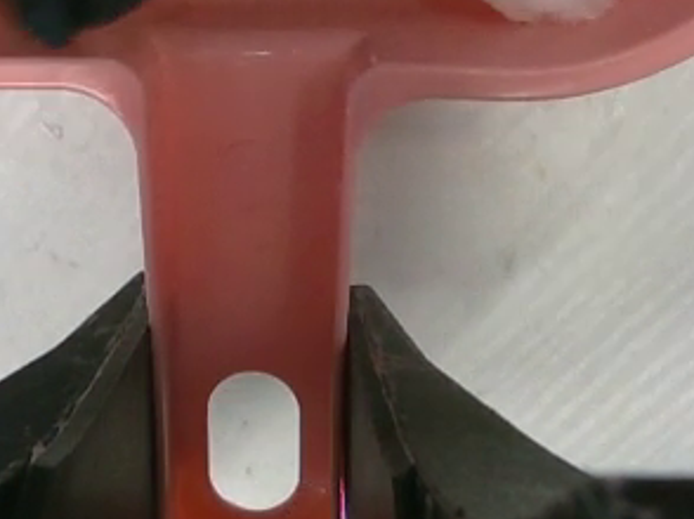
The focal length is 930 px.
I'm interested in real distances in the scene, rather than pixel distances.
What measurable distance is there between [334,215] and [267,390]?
0.061m

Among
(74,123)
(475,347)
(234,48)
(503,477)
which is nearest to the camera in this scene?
(503,477)

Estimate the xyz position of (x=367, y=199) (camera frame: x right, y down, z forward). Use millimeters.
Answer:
(3, -10, 151)

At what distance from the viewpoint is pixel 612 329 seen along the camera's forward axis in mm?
163

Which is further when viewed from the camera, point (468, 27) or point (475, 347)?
point (475, 347)

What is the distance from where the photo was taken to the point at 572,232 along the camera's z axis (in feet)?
0.505

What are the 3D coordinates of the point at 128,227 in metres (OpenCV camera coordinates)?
(-0.037, -0.005, 0.154)

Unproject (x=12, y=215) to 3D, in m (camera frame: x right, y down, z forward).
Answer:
(-0.056, -0.007, 0.152)

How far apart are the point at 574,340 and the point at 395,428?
3.29 inches

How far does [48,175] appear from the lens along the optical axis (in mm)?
149

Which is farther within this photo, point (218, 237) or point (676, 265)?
point (676, 265)

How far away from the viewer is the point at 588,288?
0.160 metres

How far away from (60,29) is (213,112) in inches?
0.88

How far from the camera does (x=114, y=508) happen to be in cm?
9.9

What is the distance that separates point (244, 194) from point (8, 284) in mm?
64

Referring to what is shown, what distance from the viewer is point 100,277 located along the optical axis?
0.159 metres

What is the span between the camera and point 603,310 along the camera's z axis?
0.531ft

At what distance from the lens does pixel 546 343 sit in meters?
0.165

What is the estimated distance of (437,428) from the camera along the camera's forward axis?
0.294 ft

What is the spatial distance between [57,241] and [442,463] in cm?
9.7

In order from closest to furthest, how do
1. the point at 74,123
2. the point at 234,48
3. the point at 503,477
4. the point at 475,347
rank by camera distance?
the point at 503,477 < the point at 234,48 < the point at 74,123 < the point at 475,347

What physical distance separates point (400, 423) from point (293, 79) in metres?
0.046

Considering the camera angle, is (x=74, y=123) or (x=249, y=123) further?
(x=74, y=123)
